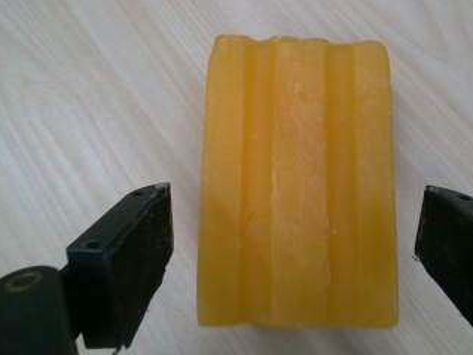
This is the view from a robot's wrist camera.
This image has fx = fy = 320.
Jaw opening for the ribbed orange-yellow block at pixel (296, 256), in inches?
2.7 in
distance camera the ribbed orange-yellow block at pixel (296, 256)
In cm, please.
11.3 cm, roughly.
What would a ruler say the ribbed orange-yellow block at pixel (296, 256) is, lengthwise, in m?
Approximately 0.104 m.
